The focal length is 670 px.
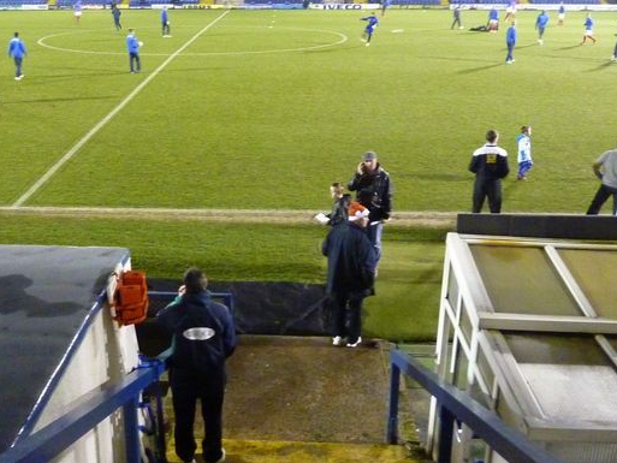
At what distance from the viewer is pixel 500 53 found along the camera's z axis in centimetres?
2891

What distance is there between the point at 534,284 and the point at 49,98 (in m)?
17.8

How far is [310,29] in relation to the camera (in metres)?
38.5

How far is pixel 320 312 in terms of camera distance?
8.11 m

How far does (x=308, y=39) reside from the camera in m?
34.0

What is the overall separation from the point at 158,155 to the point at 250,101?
5.59 meters

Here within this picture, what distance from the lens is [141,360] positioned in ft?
18.0

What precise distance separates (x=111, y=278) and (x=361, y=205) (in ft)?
13.7

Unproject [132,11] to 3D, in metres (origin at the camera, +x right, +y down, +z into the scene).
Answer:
(-14.02, -17.61, 51.73)

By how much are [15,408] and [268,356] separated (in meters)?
4.21

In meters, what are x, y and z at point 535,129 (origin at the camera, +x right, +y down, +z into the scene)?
(5.56, -2.53, 16.96)

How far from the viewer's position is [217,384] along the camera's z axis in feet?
16.3

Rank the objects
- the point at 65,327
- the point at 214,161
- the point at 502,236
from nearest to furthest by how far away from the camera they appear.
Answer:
the point at 65,327
the point at 502,236
the point at 214,161

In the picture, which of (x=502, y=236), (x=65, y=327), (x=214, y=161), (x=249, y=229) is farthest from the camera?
(x=214, y=161)

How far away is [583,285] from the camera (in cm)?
478

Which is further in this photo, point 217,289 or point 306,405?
point 217,289

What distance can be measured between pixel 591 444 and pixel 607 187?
8.68 metres

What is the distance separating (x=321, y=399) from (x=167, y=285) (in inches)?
94.7

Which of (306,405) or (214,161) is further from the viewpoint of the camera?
(214,161)

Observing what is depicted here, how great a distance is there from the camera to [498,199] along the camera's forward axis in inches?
425

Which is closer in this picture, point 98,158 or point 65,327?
point 65,327

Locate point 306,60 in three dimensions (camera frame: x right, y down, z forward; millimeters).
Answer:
(-102, -6864, 26690)

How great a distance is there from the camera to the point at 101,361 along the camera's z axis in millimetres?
4665
